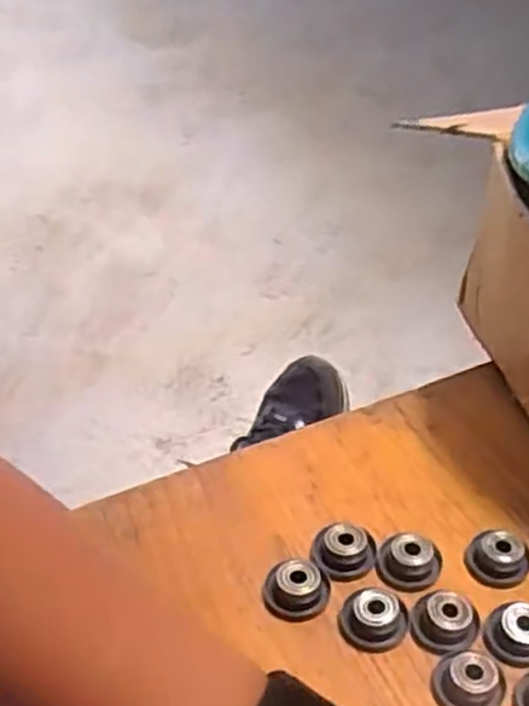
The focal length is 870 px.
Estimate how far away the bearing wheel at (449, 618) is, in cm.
42.4
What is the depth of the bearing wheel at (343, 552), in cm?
45.0
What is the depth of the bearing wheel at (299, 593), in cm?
43.4
